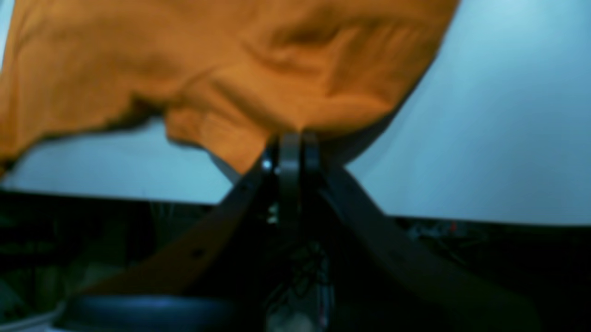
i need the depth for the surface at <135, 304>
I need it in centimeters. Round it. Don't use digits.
Four centimetres
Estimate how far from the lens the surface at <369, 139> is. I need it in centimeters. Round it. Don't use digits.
Fourteen centimetres
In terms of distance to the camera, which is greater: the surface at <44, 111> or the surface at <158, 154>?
The surface at <44, 111>
